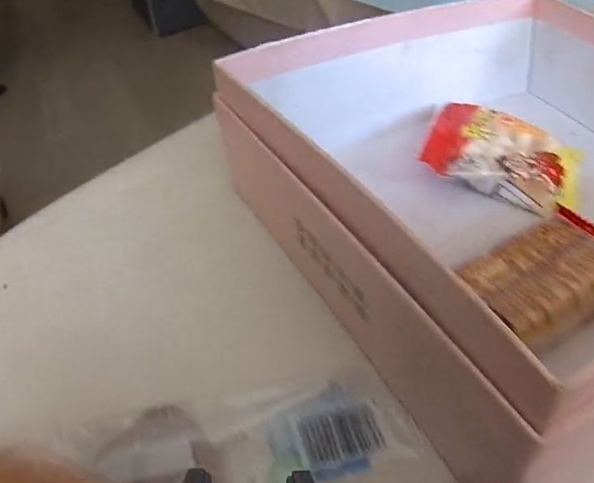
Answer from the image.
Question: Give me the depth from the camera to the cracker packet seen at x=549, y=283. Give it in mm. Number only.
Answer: 198

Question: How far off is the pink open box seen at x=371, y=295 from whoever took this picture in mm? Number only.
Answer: 184

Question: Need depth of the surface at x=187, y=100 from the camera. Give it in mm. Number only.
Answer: 1570

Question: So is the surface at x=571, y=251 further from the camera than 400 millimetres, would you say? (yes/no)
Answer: no

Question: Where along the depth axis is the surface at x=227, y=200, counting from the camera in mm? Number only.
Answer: 286

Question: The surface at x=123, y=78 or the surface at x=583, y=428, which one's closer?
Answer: surface at x=583, y=428

